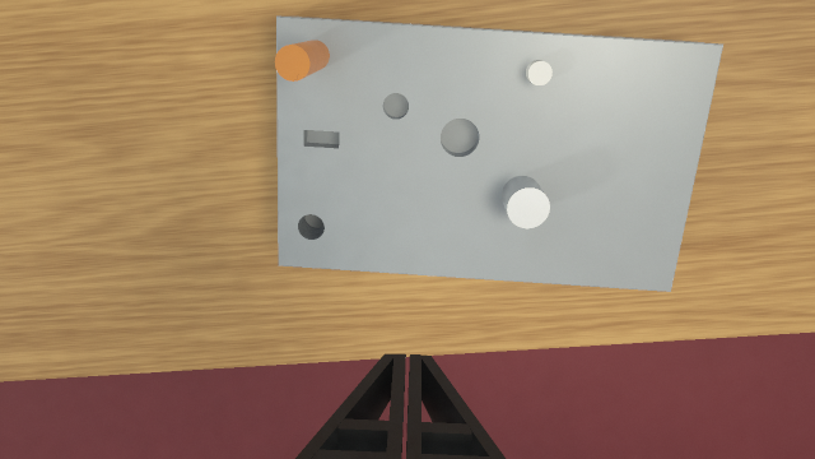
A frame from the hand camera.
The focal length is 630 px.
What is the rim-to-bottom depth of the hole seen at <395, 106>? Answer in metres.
Approx. 0.006 meters.
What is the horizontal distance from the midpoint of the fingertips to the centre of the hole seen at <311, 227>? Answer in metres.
Approx. 0.054 meters.
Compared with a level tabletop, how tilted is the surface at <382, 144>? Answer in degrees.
Approx. 0 deg.
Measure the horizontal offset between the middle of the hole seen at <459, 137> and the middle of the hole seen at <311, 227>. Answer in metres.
Approx. 0.076 meters.
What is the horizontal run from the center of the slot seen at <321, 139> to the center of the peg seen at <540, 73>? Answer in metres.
Approx. 0.093 meters.
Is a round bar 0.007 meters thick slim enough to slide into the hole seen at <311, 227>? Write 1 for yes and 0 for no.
1
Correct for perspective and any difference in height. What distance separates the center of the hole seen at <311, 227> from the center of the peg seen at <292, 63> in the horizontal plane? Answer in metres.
Approx. 0.073 meters.
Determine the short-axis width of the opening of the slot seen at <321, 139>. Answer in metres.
Approx. 0.007 meters.
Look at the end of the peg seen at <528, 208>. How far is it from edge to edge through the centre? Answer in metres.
Approx. 0.017 meters.
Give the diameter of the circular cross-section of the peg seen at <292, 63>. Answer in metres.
Approx. 0.012 meters.
